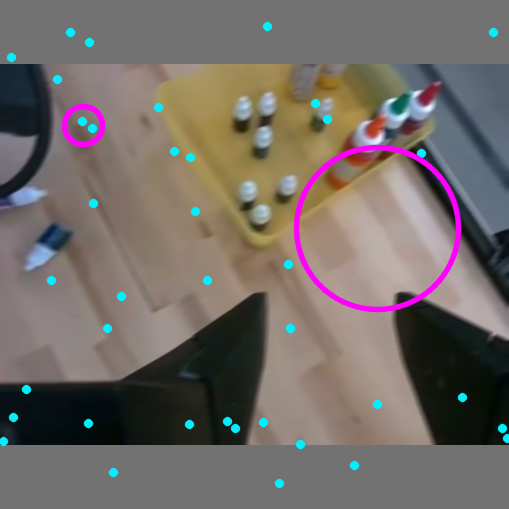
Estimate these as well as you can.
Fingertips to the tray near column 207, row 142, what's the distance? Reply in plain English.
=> That's about 34 cm.
